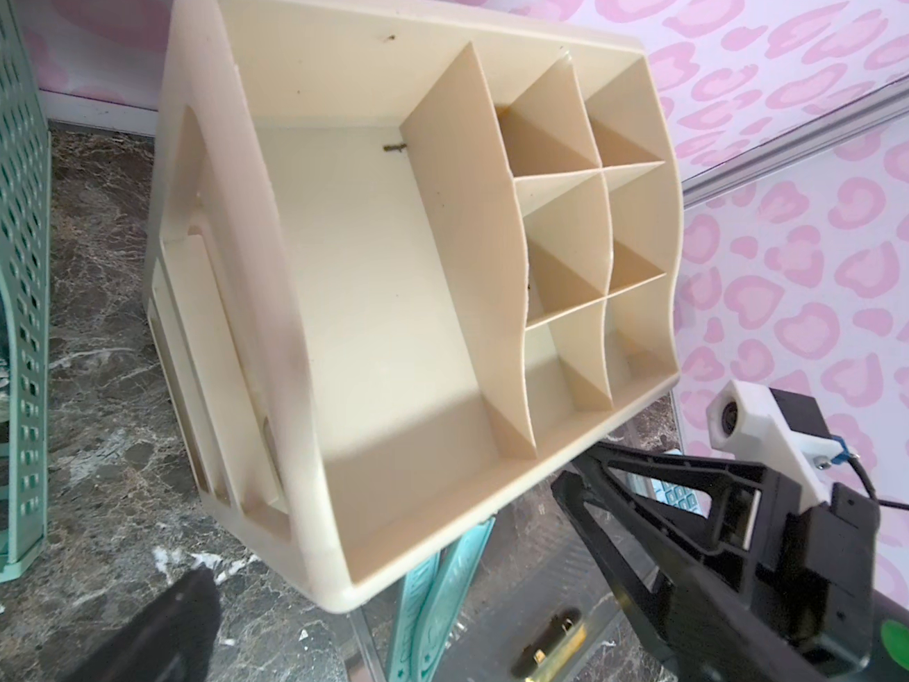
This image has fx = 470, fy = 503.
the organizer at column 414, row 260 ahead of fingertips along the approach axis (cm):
12.2
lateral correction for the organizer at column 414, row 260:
left
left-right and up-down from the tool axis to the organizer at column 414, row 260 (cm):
1.2 to the left, 2.5 up
